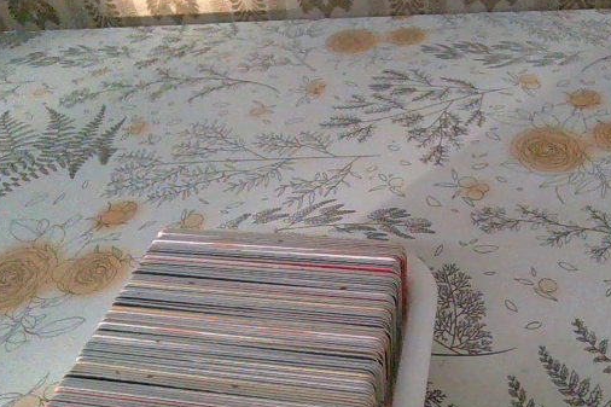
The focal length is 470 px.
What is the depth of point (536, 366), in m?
0.177
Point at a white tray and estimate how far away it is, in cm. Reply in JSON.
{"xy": [412, 367], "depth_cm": 13.5}
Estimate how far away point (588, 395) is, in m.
0.168
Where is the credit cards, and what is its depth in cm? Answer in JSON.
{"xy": [265, 367], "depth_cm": 12.3}
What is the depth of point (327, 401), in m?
0.116
